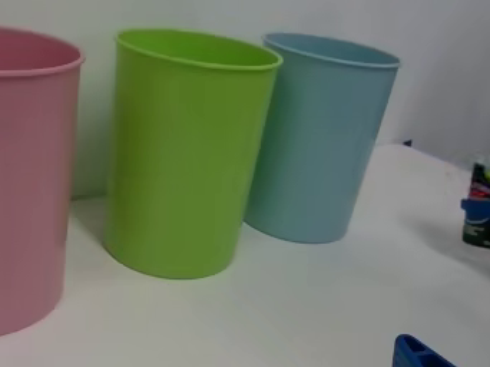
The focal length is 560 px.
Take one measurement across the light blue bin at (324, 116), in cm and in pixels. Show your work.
Physical size ≈ 25.6 cm
Edges: (306, 241), (333, 39)
Size in the image = √((333 - 306)² + (241 - 39)²) = 204 px
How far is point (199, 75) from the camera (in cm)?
45.7
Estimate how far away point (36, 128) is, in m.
0.386
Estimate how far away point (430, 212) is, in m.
0.794
